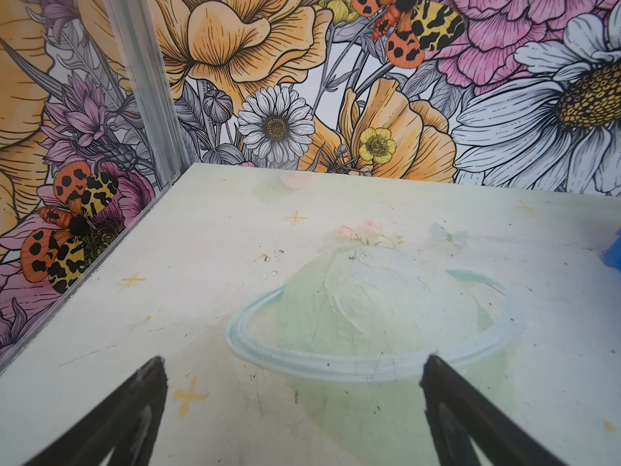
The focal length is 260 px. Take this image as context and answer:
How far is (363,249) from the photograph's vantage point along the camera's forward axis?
12.48 inches

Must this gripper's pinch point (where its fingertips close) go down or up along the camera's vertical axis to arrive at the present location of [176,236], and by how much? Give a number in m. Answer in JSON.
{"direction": "up", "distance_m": 0.045}

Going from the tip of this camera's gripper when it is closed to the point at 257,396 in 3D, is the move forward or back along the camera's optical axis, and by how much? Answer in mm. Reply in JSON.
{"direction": "forward", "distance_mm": 103}

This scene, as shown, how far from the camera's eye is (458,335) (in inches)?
9.52

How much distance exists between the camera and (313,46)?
0.366 m

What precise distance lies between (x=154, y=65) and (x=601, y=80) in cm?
62.5

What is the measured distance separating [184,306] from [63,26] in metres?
0.322

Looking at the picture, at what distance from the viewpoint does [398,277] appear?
0.945 ft

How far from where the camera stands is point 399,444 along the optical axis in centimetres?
18.2

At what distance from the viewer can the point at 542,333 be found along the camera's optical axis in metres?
0.247

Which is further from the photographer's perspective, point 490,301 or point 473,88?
point 473,88

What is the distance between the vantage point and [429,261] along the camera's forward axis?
1.007ft

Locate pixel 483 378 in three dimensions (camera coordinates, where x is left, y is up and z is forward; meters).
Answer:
(-0.135, -0.107, 0.216)

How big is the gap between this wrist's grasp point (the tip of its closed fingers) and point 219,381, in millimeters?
141

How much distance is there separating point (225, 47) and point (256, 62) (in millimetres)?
50

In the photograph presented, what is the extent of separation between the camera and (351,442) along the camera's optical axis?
0.594 feet

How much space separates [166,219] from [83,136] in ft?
0.442

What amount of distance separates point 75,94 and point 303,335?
369 millimetres

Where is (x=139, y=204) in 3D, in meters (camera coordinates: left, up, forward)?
(0.287, 0.045, 0.421)

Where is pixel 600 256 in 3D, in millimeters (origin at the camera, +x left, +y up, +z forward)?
(-334, -26, 321)

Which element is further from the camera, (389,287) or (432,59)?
(432,59)

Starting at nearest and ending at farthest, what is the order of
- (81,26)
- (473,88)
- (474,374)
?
(474,374), (81,26), (473,88)

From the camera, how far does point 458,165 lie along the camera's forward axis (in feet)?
1.444

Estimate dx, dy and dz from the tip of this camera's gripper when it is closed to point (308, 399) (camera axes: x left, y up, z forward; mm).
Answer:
(-4, -68, 104)

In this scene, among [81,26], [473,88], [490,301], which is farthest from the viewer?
[473,88]

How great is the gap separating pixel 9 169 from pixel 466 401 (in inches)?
15.23

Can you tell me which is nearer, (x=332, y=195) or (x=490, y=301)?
(x=490, y=301)
